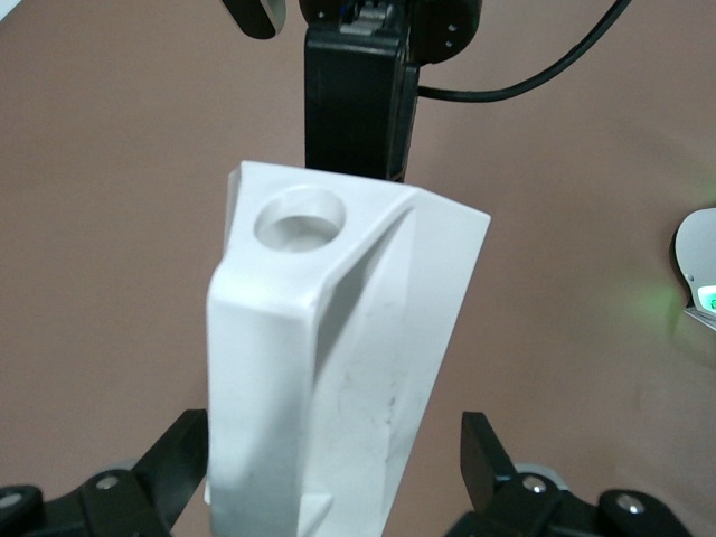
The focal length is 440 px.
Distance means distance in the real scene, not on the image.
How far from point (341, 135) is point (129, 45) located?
0.51 meters

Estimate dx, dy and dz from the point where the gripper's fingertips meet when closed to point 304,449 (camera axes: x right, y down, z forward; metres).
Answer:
(-0.006, -0.013, -0.042)

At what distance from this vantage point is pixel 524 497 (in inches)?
3.92

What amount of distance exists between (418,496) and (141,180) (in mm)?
505

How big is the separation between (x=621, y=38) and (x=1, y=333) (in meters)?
0.96

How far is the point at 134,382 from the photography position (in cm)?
48.3

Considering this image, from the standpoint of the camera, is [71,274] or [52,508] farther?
[71,274]

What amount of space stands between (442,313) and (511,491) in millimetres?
73

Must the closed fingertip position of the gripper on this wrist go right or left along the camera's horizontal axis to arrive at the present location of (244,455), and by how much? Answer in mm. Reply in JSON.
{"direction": "left", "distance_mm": 23}

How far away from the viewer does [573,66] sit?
668 mm

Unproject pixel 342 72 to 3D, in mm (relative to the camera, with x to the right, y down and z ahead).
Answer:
(-8, -91, 194)

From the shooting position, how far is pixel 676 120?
679mm

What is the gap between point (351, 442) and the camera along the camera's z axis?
15.7cm

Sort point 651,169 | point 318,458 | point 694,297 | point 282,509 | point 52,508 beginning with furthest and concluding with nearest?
point 651,169
point 694,297
point 318,458
point 282,509
point 52,508

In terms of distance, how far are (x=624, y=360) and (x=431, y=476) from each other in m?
0.31

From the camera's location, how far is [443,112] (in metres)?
0.61

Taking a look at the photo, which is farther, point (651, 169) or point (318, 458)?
point (651, 169)

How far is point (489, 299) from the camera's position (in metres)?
0.57

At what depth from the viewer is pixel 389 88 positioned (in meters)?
0.19

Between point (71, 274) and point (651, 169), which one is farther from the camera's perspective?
point (651, 169)

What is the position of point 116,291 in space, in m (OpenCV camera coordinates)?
(-0.284, 0.021, 0.500)

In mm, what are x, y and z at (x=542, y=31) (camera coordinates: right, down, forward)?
(282, -378, 672)

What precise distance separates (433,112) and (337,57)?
1.495ft

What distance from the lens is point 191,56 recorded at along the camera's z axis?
573mm

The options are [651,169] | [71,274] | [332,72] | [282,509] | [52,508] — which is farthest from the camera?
[651,169]

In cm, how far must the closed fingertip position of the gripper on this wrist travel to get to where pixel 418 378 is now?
3.9

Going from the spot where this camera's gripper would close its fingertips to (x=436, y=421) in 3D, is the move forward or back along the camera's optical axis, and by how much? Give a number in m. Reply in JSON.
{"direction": "forward", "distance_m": 0.362}
